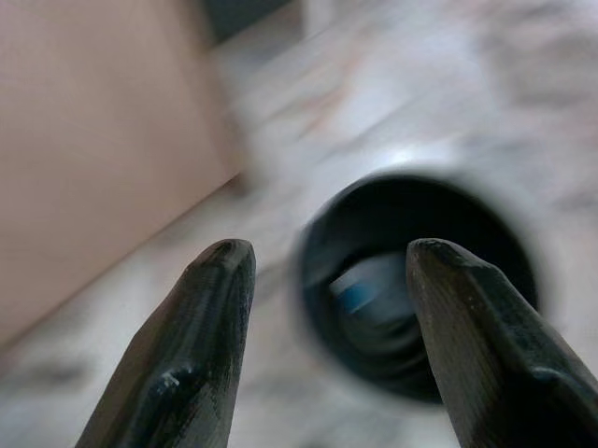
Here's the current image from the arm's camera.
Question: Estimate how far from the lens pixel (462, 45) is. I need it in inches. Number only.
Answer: 35.4

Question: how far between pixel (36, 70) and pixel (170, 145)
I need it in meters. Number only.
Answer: 0.206

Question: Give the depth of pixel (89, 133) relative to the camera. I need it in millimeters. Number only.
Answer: 447

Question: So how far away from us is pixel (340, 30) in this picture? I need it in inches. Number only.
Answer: 36.5

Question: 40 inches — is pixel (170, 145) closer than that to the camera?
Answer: yes

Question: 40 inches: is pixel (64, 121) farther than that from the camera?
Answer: no

